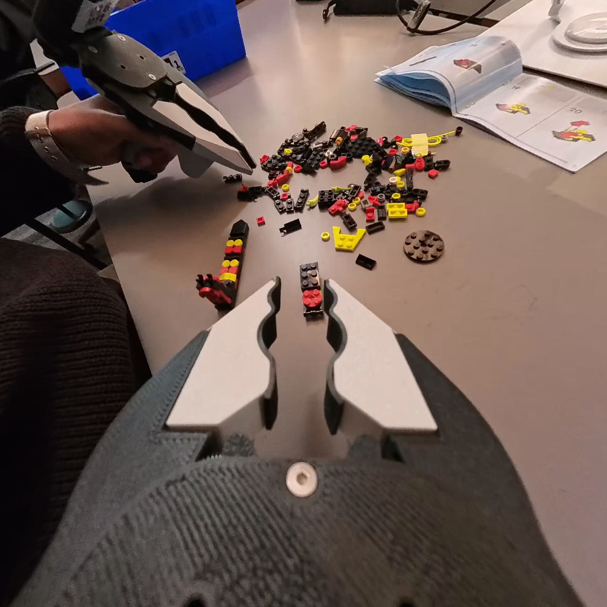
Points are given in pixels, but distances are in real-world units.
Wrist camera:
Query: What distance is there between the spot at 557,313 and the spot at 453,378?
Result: About 0.087 m
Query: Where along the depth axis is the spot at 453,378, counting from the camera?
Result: About 0.171 m
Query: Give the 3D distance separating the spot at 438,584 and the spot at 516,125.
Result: About 0.372 m
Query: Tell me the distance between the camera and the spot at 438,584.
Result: About 0.038 m
